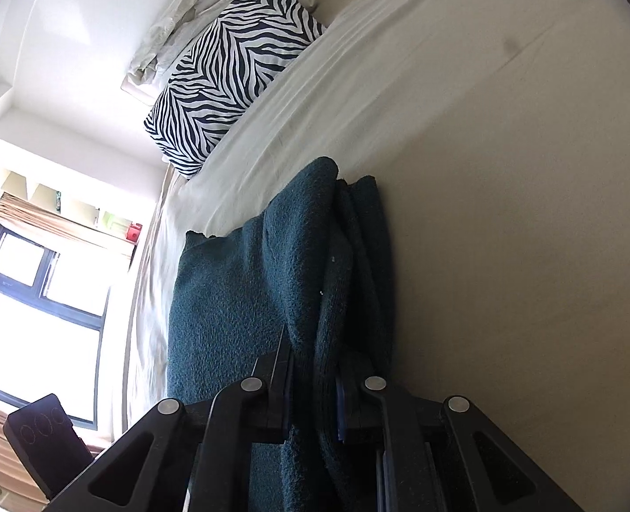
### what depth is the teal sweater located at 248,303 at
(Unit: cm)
about 18.9 cm

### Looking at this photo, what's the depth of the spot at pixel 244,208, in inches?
about 13.1 in

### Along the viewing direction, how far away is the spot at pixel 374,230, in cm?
about 15.8 cm

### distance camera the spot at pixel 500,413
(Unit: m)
about 0.082 m

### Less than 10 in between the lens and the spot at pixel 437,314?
yes

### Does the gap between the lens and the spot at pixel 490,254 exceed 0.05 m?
yes

